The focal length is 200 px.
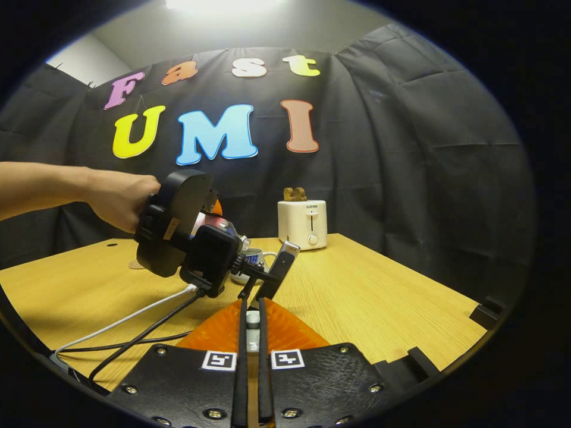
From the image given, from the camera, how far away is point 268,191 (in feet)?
2.514

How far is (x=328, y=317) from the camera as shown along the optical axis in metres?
0.219

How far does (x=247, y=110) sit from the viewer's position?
2.377ft

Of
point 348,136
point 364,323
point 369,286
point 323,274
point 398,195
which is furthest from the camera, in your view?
point 348,136

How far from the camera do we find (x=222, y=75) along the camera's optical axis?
27.70 inches

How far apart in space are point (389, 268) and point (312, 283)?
0.189 m

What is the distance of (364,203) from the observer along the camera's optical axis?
2.573 feet

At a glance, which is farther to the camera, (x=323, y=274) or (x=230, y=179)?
(x=230, y=179)

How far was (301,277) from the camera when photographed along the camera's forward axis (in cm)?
37.0

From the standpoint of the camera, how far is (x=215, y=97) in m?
0.697

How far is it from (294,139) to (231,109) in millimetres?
329

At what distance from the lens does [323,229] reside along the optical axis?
57.2cm

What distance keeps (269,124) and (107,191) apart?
0.756m

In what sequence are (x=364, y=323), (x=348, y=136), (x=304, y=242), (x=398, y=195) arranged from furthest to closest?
(x=348, y=136) > (x=398, y=195) > (x=304, y=242) > (x=364, y=323)

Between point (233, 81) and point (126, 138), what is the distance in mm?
620

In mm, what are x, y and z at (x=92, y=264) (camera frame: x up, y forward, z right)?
(-172, 323, -563)

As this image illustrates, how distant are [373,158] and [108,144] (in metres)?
1.271

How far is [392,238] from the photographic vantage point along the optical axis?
2.300 ft

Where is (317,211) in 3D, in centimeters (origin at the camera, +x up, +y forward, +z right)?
(0.7, 55.8, 9.7)

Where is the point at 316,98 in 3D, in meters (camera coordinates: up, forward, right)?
(0.657, 0.791, 0.190)

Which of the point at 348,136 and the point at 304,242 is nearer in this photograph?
the point at 304,242

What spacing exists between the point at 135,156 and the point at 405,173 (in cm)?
116.2

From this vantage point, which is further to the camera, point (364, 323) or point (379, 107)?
point (379, 107)
